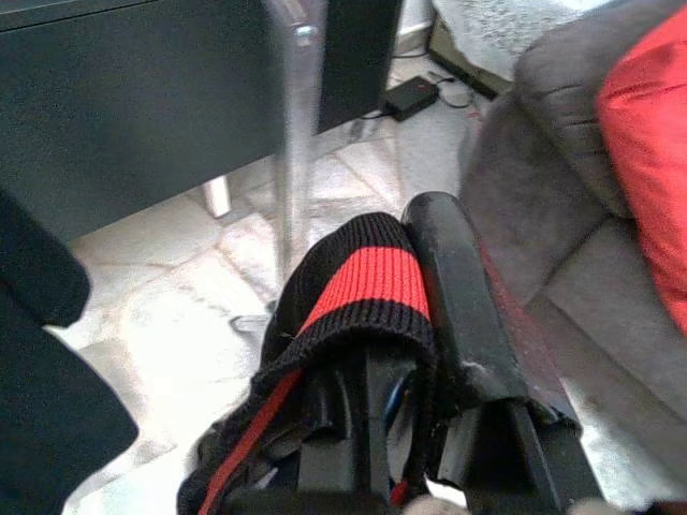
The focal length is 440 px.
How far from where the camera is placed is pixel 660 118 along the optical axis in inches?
16.41

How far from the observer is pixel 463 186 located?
2.484 feet

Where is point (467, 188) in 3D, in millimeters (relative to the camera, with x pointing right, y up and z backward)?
(211, 107, -737)

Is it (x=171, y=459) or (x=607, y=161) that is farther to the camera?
(x=171, y=459)

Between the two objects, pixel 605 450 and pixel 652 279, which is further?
pixel 605 450

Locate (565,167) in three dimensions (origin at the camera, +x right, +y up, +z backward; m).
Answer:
(0.287, 0.108, -0.559)

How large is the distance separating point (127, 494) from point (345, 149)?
86.3cm

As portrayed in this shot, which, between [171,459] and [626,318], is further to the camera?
[171,459]

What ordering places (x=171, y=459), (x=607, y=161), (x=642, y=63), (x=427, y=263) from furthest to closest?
(x=171, y=459) > (x=607, y=161) > (x=642, y=63) > (x=427, y=263)

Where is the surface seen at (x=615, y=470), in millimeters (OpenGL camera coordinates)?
(474, -382, -749)

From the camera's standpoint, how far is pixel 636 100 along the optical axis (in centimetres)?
42.7

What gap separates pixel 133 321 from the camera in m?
0.817

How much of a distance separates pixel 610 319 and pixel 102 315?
2.808 ft

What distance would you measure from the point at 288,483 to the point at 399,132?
1202 millimetres

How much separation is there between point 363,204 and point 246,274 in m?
0.324

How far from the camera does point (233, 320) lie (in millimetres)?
833

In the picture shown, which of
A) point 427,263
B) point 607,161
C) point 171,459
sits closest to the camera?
point 427,263

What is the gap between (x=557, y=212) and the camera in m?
0.601

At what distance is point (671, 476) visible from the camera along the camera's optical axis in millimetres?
753

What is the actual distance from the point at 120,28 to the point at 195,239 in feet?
1.642

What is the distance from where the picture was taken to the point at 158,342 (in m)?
0.797

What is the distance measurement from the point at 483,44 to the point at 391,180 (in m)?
0.562

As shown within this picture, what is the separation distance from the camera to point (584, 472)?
0.068 metres
